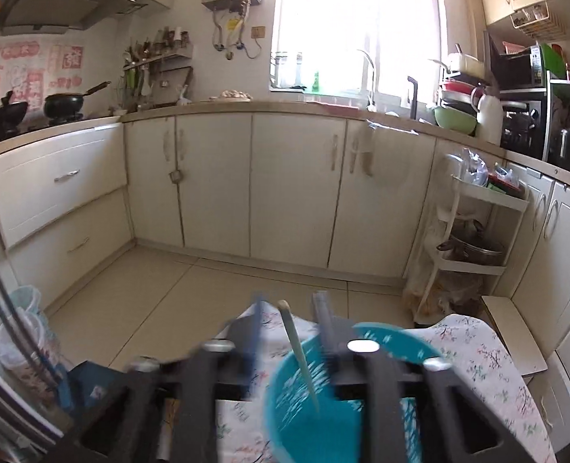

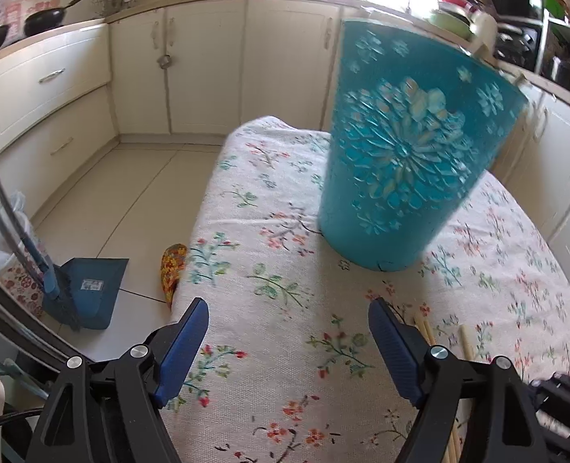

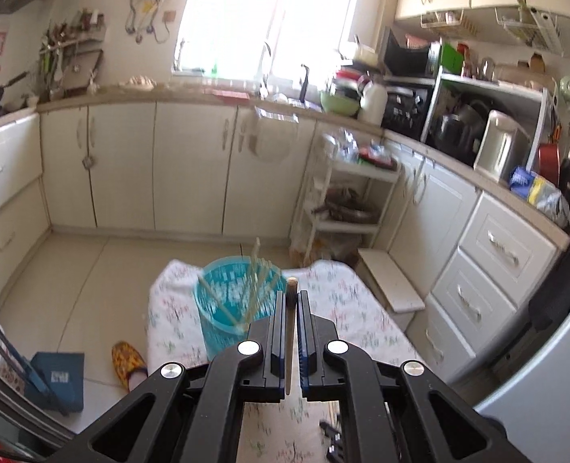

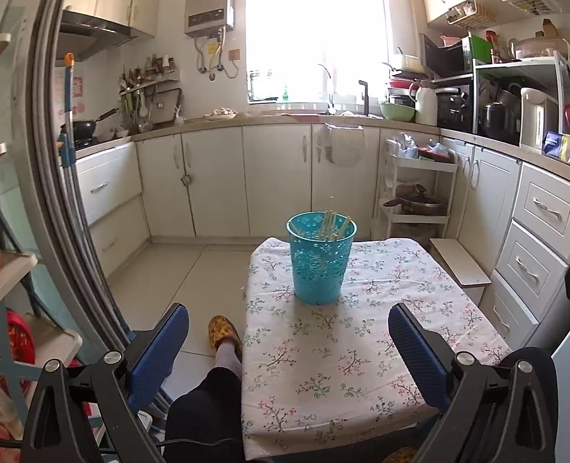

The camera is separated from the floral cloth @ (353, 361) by 361 mm.
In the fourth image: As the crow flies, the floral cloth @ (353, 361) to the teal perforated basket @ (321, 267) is 176 mm.
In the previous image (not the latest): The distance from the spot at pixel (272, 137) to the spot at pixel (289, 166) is 235 mm.
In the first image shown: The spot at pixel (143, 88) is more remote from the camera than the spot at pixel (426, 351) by 1103 mm.
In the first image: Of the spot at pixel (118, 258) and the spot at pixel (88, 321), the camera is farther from the spot at pixel (118, 258).
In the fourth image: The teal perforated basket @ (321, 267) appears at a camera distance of 443 mm.
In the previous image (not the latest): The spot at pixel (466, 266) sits 689 mm from the camera.
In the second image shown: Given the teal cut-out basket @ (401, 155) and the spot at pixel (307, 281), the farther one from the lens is the spot at pixel (307, 281).
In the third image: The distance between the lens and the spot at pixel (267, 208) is 1275 mm.
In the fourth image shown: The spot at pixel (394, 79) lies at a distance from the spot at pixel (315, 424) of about 1732 mm.
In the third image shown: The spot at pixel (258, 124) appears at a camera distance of 917 mm.
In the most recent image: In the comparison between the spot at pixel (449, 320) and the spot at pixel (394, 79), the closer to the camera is the spot at pixel (449, 320).
